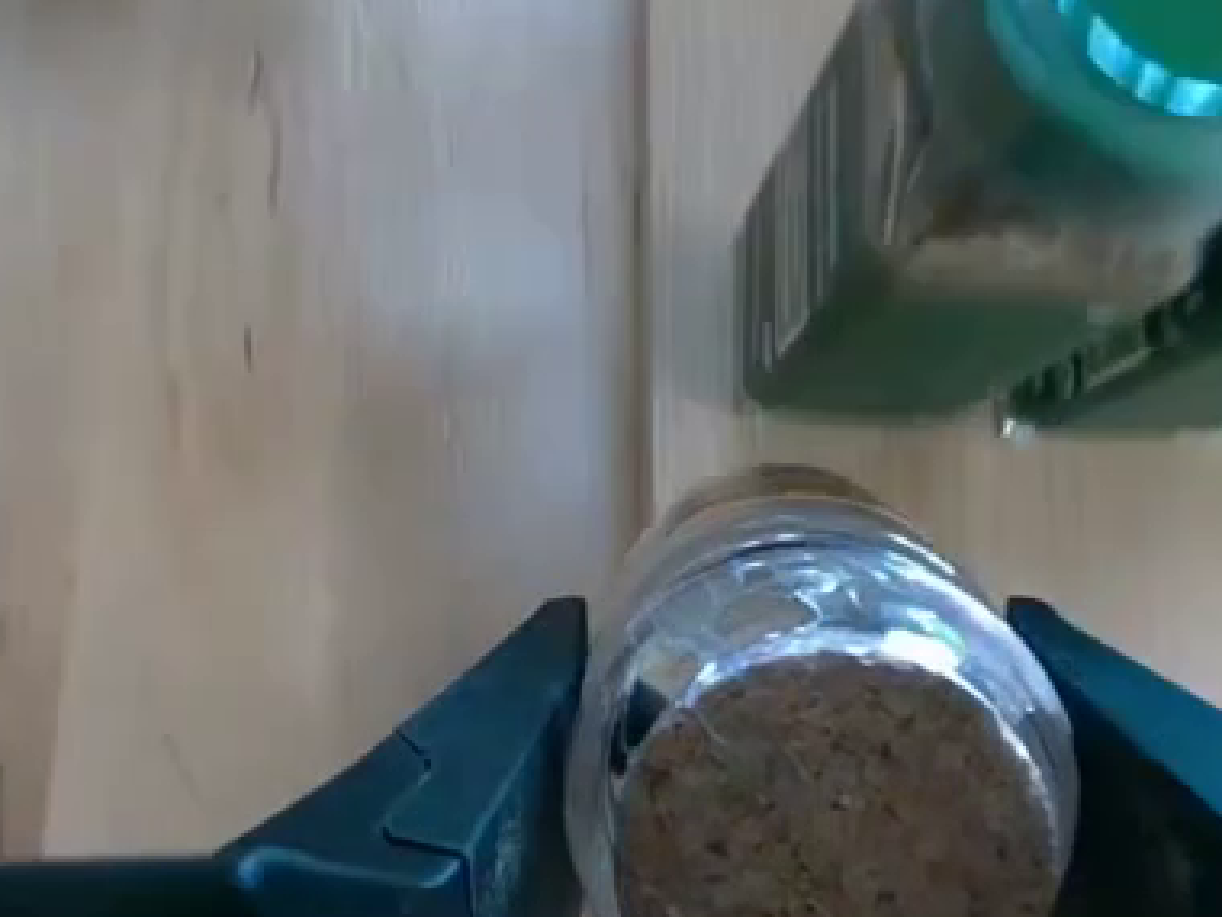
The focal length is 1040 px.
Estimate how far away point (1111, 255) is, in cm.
11.2
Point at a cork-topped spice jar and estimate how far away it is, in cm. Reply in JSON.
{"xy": [821, 757], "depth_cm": 6.8}
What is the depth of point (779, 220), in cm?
16.4
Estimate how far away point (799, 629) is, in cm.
7.1
